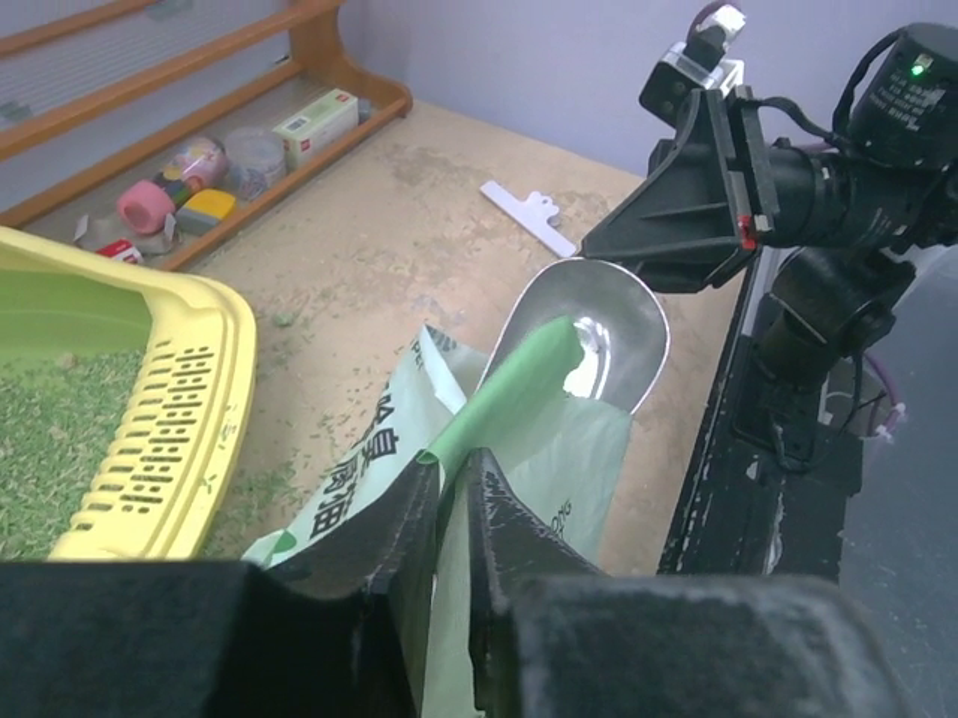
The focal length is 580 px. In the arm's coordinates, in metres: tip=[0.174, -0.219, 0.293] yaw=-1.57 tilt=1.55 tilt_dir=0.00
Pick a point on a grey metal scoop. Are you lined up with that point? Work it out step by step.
Grey metal scoop: pixel (617, 314)
Spot straight below the gripper: (430, 699)
Offset right in the picture: about 0.088 m
Offset up in the picture: about 0.147 m
Picture right, in the arm's axes = (cos(yaw), sin(yaw)) = (cos(-1.57), sin(-1.57)) = (0.001, -1.000)
Picture up, in the arm's axes = (-sin(yaw), cos(yaw)) = (1.000, 0.001)
Move = offset right * picture right + offset up * picture up = 0.088 * (0.001, -1.000) + 0.147 * (1.000, 0.001) = (0.147, -0.088) m
New position = tip + move = (0.174, -0.219) + (0.147, -0.088) = (0.321, -0.307) m
Length of the move = sqrt(0.147^2 + (-0.088)^2) = 0.171 m
Lined up (within 0.02 m)? 0.171 >= 0.02, so no
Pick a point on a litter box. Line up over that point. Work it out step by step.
Litter box: pixel (68, 299)
Spot straight below the gripper: (430, 699)
Offset right in the picture: about -0.298 m
Offset up in the picture: about 0.255 m
Picture right, in the arm's axes = (cos(yaw), sin(yaw)) = (cos(-1.57), sin(-1.57)) = (0.001, -1.000)
Picture up, in the arm's axes = (-sin(yaw), cos(yaw)) = (1.000, 0.001)
Move = offset right * picture right + offset up * picture up = -0.298 * (0.001, -1.000) + 0.255 * (1.000, 0.001) = (0.255, 0.298) m
New position = tip + move = (0.174, -0.219) + (0.255, 0.298) = (0.429, 0.079) m
Length of the move = sqrt(0.255^2 + 0.298^2) = 0.392 m
Lined up already (within 0.02 m)? 0.392 >= 0.02, so no
